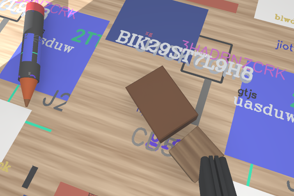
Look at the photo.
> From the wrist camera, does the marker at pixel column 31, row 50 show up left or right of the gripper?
left
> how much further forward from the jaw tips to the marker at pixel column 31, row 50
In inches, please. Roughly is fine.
5
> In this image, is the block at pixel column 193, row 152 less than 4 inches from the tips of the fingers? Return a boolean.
True
